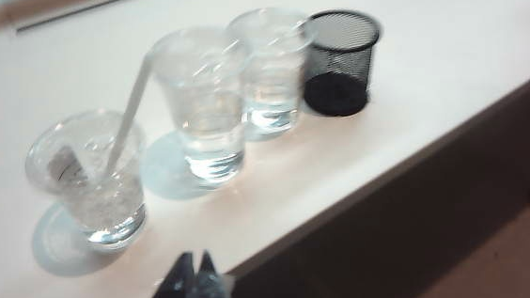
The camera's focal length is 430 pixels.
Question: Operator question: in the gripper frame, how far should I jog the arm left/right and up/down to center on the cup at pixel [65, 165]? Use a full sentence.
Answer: The alignment correction needed for the cup at pixel [65, 165] in the end effector's frame is 13.9 cm to the left and 14.6 cm down.

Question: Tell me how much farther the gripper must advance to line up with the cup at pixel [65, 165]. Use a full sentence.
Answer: The remaining forward travel before the fingers are even with the cup at pixel [65, 165] is 22.4 cm.

